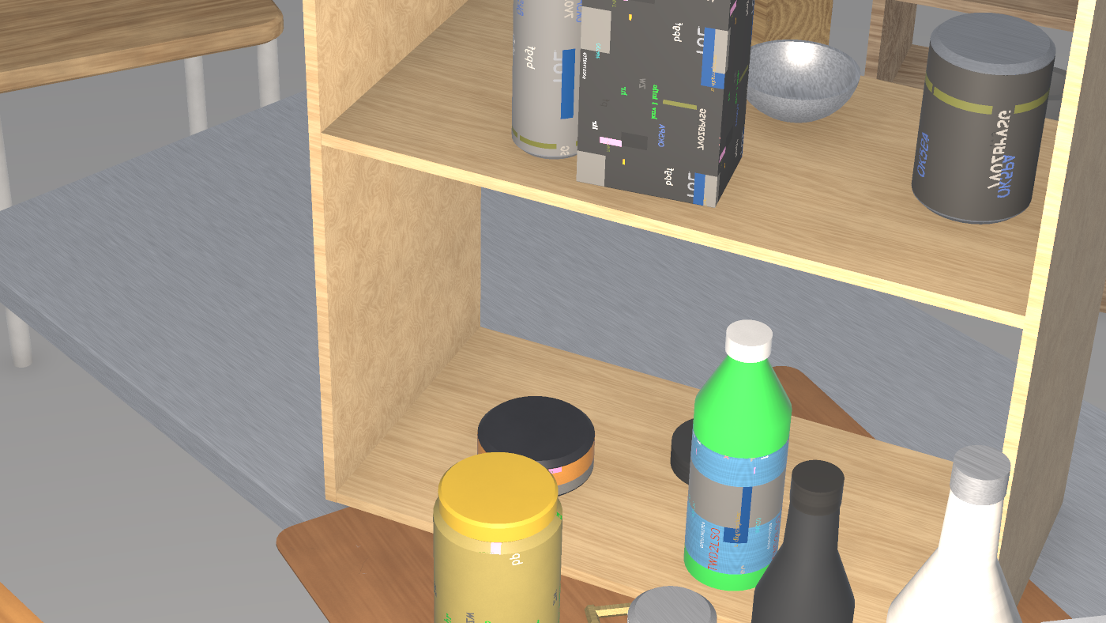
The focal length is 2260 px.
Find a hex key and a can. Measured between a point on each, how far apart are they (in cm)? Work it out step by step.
Hex key: at (605, 611), depth ≈ 152.7 cm
Can: at (542, 436), depth ≈ 162.2 cm
Gap in the image plane ≈ 12.1 cm
Depth gap = 162.2 − 152.7 = 9.5 cm
Total distance = √(gap in the image plane² + depth gap²) = √(12.1² + 9.5²) = 15.4 cm
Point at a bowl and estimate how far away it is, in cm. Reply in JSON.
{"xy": [799, 79], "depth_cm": 150.9}
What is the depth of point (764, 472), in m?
1.488
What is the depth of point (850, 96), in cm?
146.5
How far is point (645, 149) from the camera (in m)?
1.380
